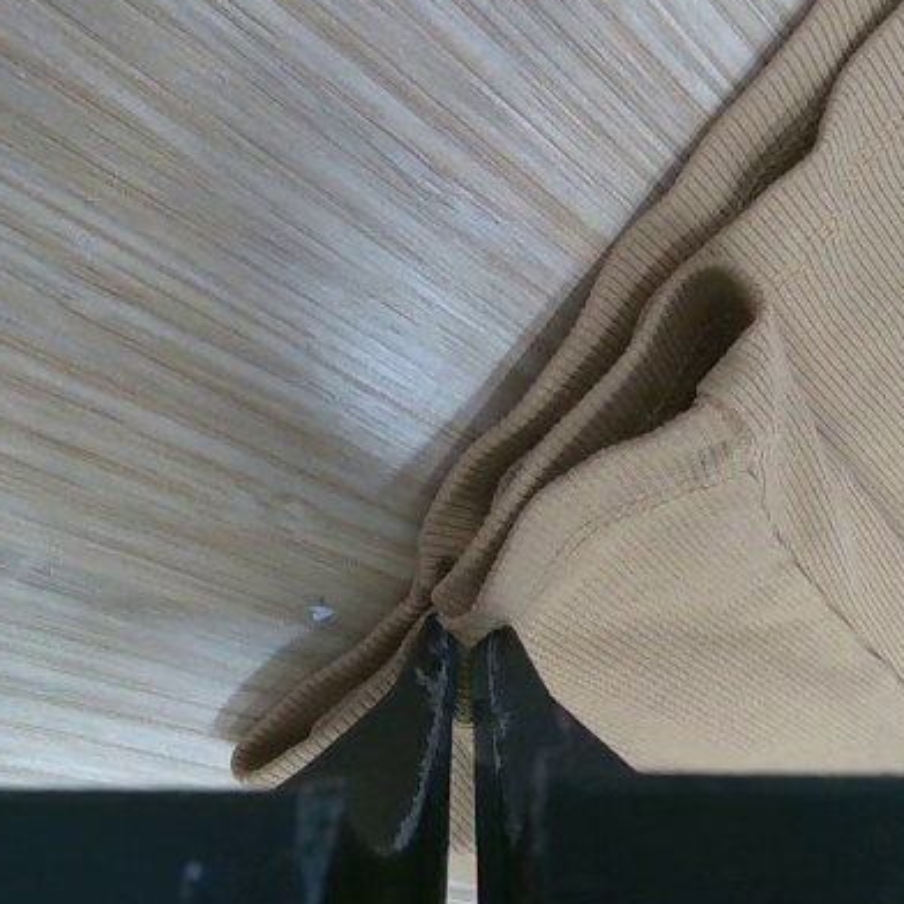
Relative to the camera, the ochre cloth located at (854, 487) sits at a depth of 18.2 cm.
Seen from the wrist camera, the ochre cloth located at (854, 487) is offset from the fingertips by 7.7 cm to the right.
